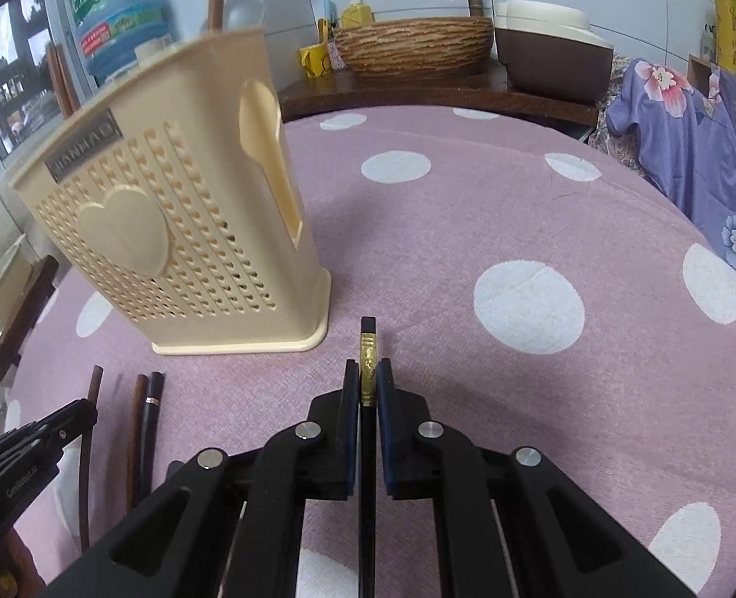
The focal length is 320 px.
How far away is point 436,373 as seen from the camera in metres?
0.152

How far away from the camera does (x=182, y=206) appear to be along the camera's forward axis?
0.098 meters

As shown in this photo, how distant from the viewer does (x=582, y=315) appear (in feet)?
0.508

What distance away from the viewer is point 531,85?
418mm

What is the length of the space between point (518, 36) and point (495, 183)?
375 mm

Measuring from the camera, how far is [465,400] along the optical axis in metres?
0.141

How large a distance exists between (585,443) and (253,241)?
172 millimetres

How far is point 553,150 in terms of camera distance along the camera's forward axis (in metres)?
0.280

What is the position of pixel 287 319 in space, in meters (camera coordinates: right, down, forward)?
(-0.041, 0.011, 0.157)

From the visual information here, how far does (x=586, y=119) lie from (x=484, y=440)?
1.951 feet

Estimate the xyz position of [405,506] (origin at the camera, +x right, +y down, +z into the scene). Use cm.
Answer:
(1.6, 8.9, 11.4)

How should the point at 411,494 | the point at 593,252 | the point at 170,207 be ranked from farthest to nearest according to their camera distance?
the point at 593,252 → the point at 170,207 → the point at 411,494

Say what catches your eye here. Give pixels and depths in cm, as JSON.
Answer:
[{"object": "black chopstick", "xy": [368, 331], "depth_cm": 14.2}]

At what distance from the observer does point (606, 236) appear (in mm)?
189

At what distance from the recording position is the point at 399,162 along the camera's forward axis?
29.9 cm

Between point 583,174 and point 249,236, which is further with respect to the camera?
point 583,174

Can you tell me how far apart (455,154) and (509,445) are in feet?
0.909

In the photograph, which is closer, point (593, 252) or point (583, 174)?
point (593, 252)
